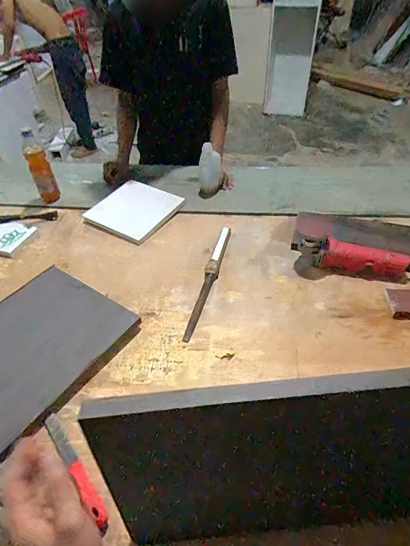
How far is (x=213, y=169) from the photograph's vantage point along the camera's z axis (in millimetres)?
1185

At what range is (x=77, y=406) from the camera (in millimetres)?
672

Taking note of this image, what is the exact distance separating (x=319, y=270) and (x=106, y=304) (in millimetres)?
542

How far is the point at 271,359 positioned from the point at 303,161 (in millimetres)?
680

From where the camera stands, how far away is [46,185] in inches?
43.68

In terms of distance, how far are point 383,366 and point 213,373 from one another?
348mm

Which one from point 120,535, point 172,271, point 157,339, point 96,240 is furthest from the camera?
point 96,240

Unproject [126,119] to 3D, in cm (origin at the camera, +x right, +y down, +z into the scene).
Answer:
(-28.1, -54.9, 124.9)

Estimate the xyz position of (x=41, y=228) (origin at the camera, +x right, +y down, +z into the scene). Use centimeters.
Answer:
(-49.5, -13.5, 106.1)

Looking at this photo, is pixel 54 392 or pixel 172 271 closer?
pixel 54 392

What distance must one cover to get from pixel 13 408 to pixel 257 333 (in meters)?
0.517

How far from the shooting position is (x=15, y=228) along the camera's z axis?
1.056 m

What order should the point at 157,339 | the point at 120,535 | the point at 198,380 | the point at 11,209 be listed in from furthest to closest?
the point at 11,209 > the point at 157,339 > the point at 198,380 > the point at 120,535

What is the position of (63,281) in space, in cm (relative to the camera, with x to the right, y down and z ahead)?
(-34.0, 2.1, 84.1)

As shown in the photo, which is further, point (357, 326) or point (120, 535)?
point (357, 326)

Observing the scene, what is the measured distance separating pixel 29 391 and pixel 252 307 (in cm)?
50.6

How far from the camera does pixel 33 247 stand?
1.003 meters

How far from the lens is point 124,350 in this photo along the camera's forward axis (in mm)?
758

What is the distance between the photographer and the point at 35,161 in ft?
3.480

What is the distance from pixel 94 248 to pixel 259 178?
59.2 centimetres

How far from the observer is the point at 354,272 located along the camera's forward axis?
0.889 m

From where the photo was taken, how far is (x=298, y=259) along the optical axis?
0.919m
